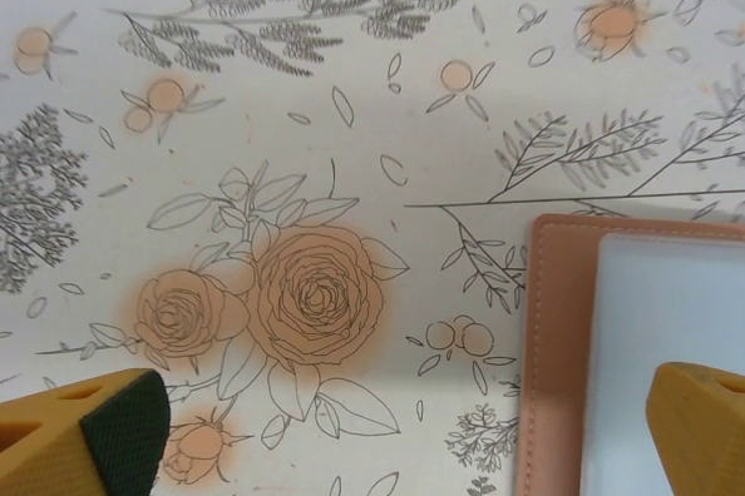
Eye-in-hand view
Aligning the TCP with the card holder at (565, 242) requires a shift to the right.
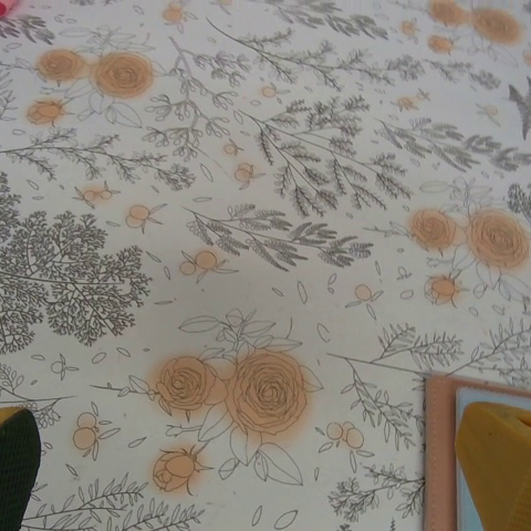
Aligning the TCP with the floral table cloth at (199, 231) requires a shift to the left.
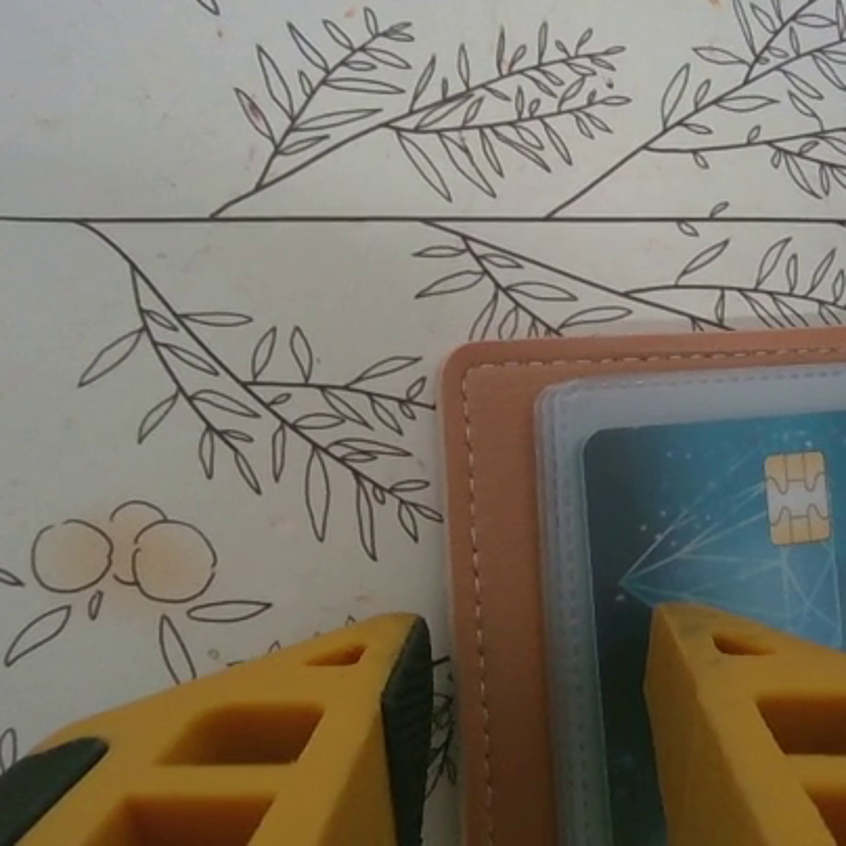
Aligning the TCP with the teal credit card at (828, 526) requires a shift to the right.
